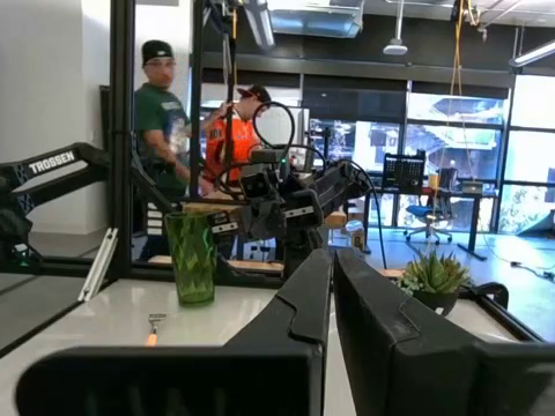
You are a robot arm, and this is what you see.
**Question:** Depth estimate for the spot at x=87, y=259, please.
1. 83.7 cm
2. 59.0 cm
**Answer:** 1. 83.7 cm

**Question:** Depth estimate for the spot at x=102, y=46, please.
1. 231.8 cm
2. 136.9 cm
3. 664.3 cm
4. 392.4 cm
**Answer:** 4. 392.4 cm

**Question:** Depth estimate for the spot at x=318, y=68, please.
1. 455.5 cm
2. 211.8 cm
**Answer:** 1. 455.5 cm

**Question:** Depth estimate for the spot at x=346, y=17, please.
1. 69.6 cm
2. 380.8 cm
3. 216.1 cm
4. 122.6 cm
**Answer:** 2. 380.8 cm

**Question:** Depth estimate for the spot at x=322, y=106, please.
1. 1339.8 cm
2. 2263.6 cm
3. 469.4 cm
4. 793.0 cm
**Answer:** 3. 469.4 cm

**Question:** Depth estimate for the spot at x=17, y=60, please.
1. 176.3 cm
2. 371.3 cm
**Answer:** 2. 371.3 cm

